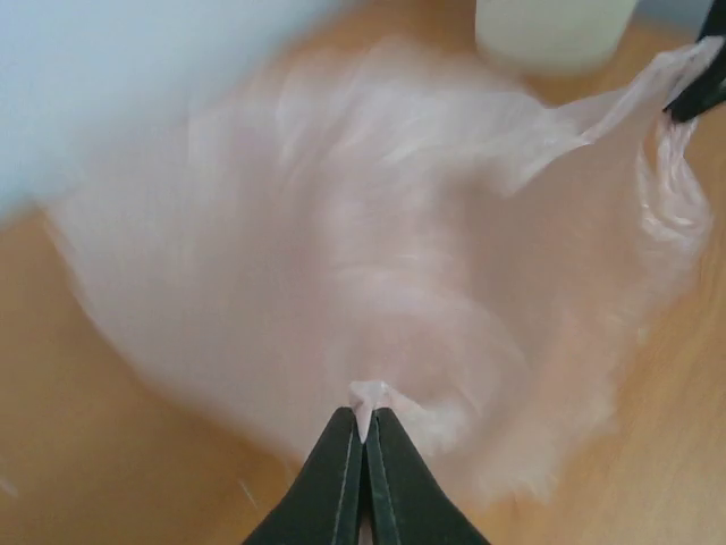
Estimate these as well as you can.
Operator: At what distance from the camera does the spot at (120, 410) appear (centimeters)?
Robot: 35.9cm
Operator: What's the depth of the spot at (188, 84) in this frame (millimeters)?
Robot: 600mm
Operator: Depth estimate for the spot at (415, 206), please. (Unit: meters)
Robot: 0.426m
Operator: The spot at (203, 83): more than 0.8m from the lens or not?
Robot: No
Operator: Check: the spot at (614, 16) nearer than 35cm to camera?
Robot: No
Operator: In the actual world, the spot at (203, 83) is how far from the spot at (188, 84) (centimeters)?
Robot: 2.3cm
